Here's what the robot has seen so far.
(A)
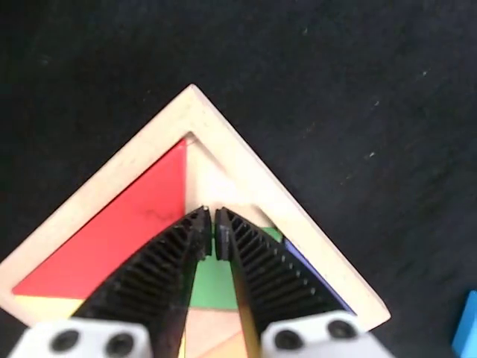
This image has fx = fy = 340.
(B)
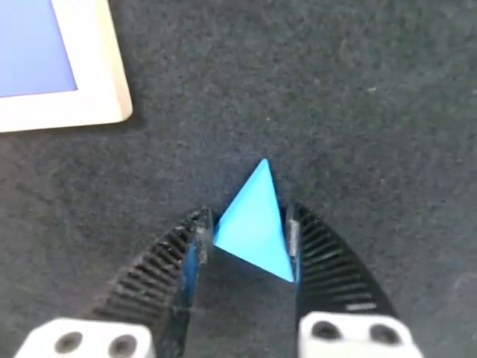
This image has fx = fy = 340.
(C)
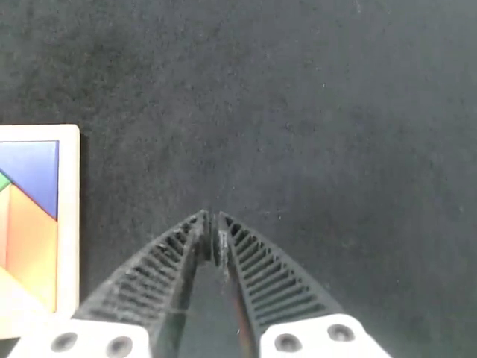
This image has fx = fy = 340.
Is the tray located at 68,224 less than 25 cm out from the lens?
yep

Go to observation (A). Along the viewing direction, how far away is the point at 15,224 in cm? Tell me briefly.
About 13.1 cm from the camera.

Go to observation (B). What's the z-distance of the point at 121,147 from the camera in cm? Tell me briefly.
I'd estimate 10.9 cm.

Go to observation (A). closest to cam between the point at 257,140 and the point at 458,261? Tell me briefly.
the point at 257,140

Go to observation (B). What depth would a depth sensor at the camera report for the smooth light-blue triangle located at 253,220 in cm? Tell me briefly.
That's 11.6 cm.

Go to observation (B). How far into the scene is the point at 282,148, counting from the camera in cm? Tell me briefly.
10.8 cm from the camera.

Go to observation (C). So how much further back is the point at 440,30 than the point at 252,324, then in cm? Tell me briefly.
The point at 440,30 sits 20.7 cm further back.

